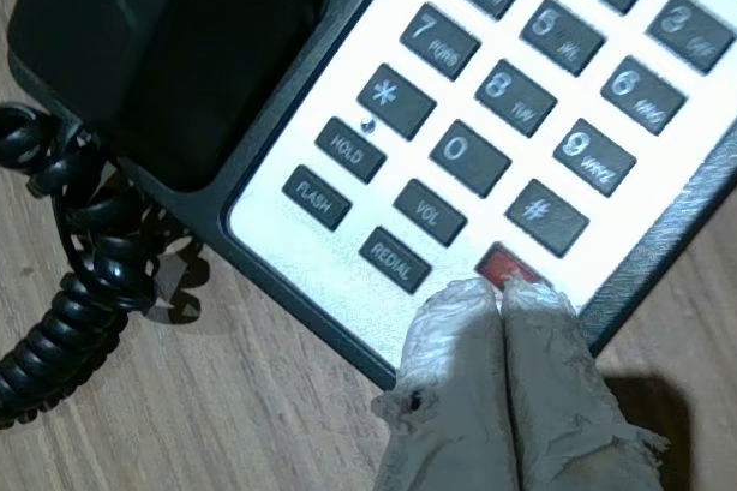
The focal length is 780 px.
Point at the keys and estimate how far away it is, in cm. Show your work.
Position in the image: (523, 96)
Edge pixels: (487, 78), (543, 119)
Apparent size = sqrt((543 - 487)^2 + (119 - 78)^2) = 69 px
True size: about 1.4 cm
Distance = focal length * true size / apparent size = 780 * 1.4 / 69 = 15.8 cm
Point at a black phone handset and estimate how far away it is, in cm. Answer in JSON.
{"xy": [163, 36], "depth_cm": 14.4}
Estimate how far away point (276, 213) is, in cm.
17.1
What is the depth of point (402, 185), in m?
0.165
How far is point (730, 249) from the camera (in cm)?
19.3
